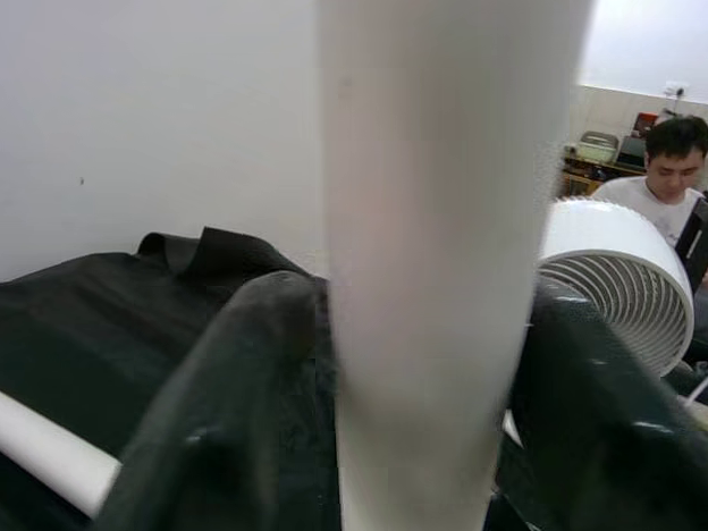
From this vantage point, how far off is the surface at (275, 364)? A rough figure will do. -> Estimated at 7 centimetres.
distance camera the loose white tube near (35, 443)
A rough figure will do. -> Somewhere near 37 centimetres.
